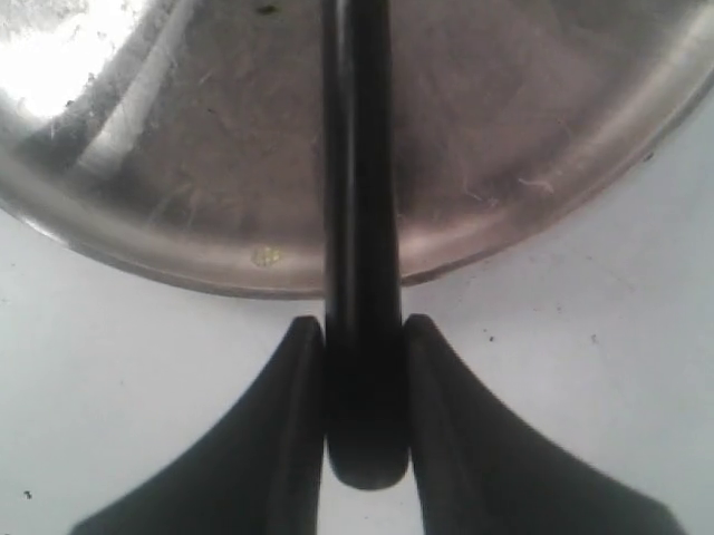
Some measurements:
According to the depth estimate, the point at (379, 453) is 11.4 cm from the camera.
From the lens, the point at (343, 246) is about 11.8 cm away.
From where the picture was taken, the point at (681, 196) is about 15.9 cm away.
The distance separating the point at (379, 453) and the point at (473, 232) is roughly 6.9 cm.
